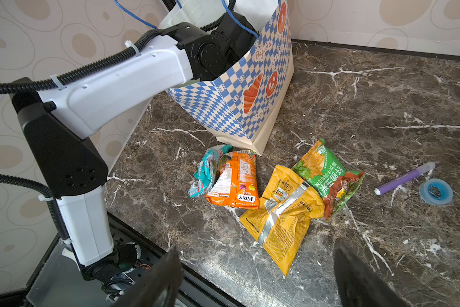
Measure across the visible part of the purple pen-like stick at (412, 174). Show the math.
Actual size ≈ 13.8 cm
Edge pixels: (375, 193), (435, 163)
Size in pixels = √((435 - 375)² + (193 - 163)²) = 67 px
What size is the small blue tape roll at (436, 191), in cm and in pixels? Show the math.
Actual size ≈ 5.3 cm
Edge pixels: (435, 205), (436, 178)
Size in pixels = √((436 - 435)² + (205 - 178)²) = 27 px
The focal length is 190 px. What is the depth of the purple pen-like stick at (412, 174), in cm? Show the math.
Distance = focal length × actual size / size in pixels = 190 × 13.8 / 67 = 39.1 cm
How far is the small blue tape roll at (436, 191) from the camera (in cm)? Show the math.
Distance = focal length × actual size / size in pixels = 190 × 5.3 / 27 = 37.3 cm
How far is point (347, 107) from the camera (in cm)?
50.5
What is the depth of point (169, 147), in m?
0.608
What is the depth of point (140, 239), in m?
0.522
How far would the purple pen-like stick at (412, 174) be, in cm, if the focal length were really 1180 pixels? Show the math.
Distance = focal length × actual size / size in pixels = 1180 × 13.8 / 67 = 243.0 cm
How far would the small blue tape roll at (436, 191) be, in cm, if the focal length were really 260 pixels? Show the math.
Distance = focal length × actual size / size in pixels = 260 × 5.3 / 27 = 51.0 cm
